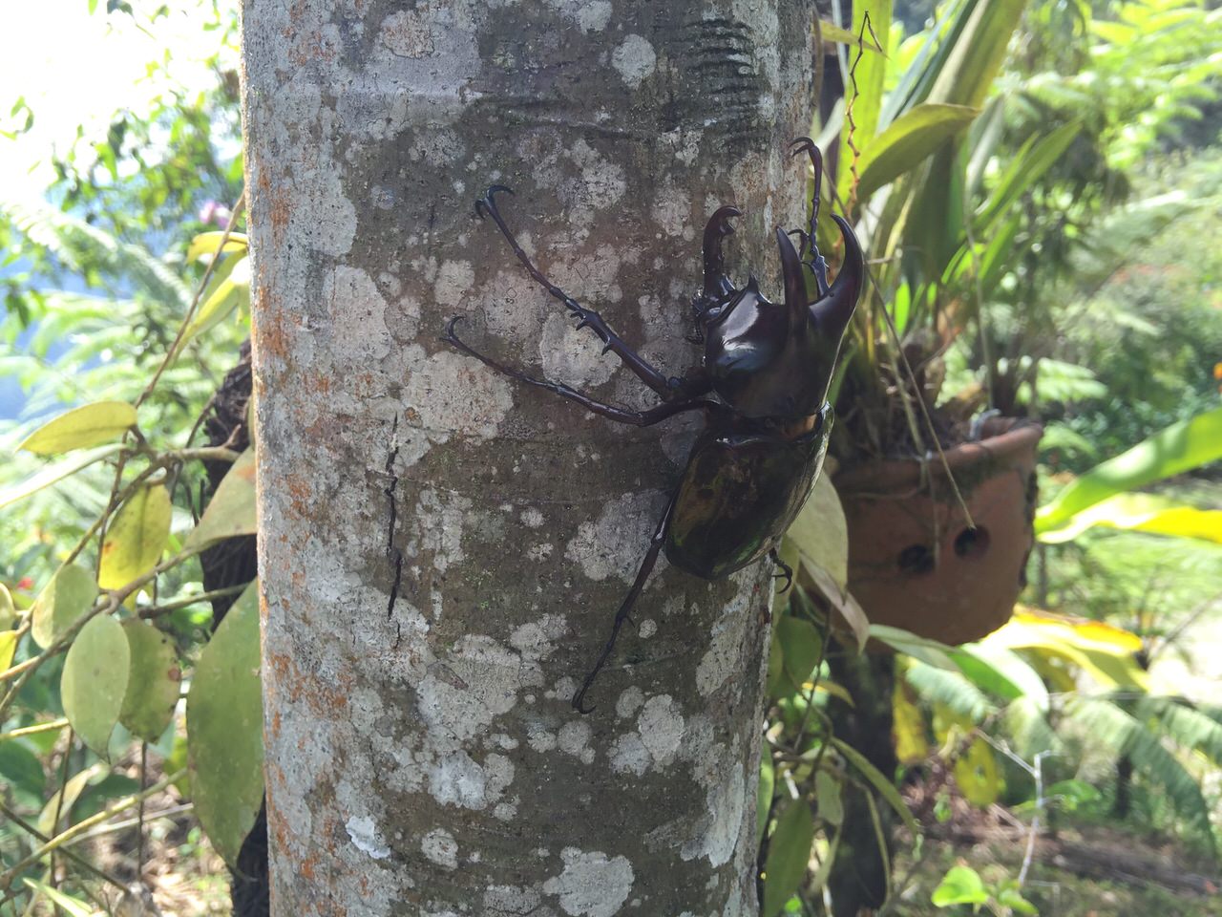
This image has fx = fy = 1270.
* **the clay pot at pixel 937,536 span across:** 12.1 centimeters.
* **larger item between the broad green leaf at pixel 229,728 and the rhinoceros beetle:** The rhinoceros beetle.
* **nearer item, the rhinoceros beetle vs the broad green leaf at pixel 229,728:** The rhinoceros beetle.
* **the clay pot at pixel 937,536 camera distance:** 57.5 centimeters.
